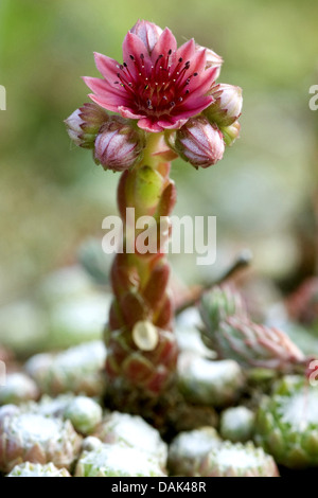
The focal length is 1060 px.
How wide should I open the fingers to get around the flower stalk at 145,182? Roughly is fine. 2 cm
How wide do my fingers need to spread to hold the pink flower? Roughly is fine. 2 cm
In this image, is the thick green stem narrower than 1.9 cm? yes
